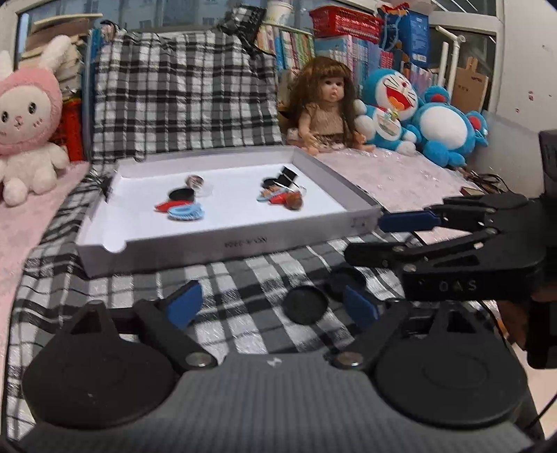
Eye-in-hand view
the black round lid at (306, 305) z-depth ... 18 centimetres
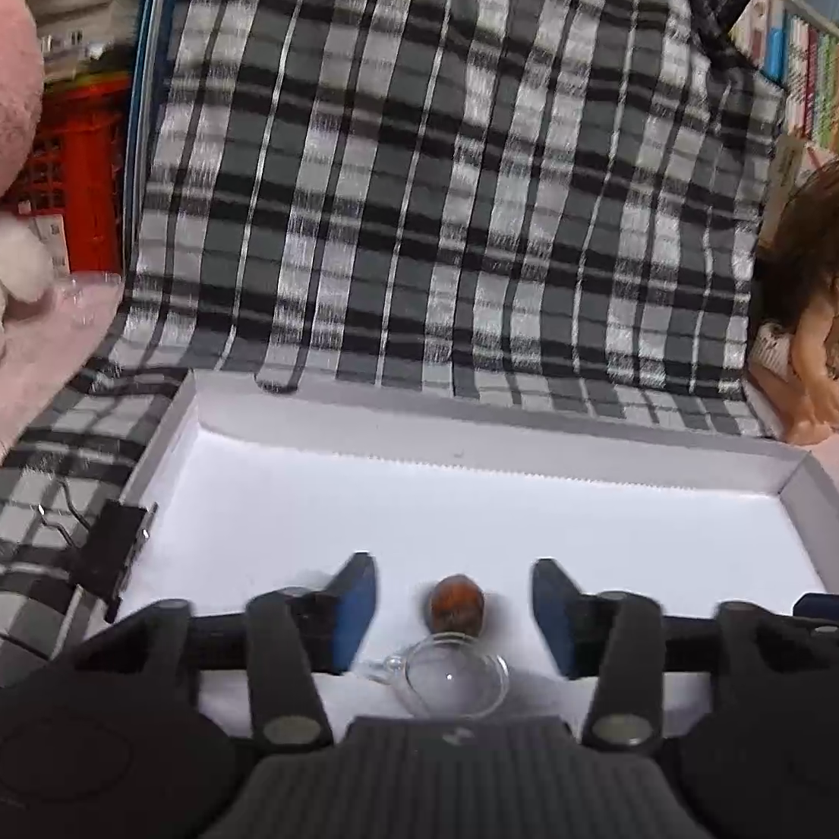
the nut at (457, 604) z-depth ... 17 centimetres
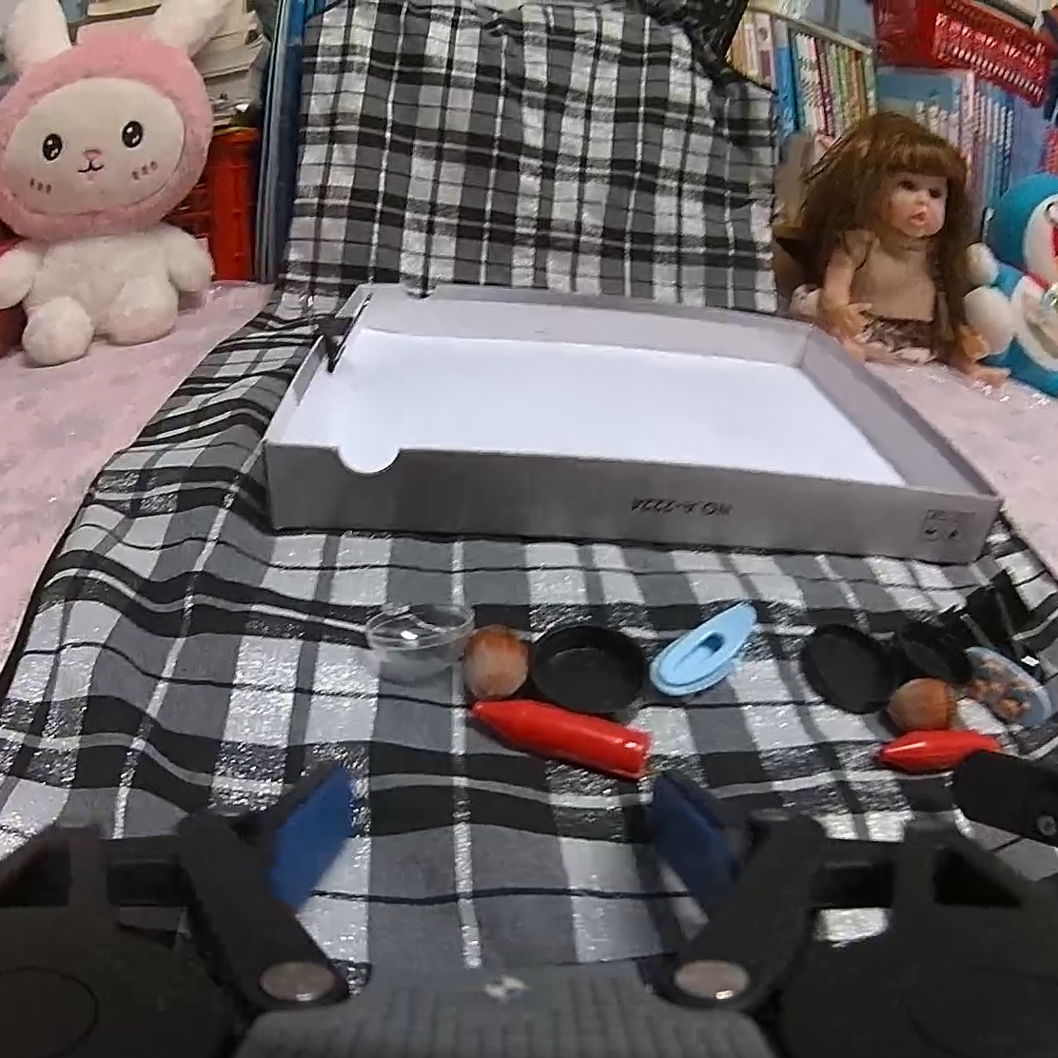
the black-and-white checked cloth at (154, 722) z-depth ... 17 centimetres
